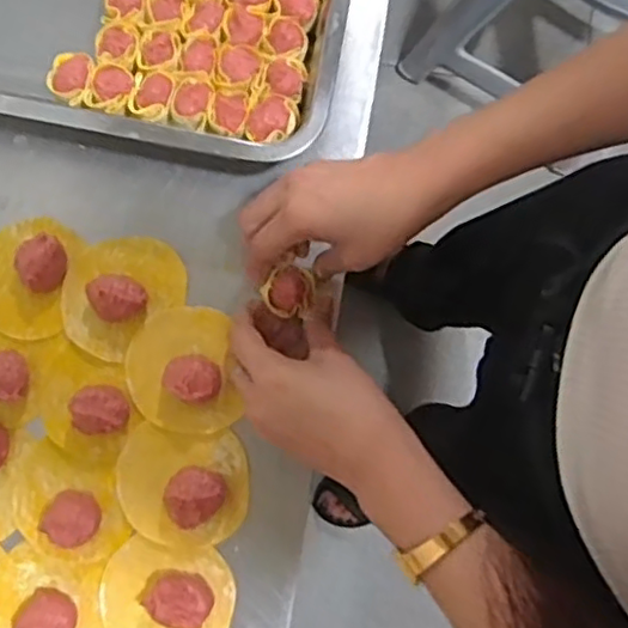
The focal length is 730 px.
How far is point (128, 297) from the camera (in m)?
0.477
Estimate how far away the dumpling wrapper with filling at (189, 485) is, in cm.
46.2
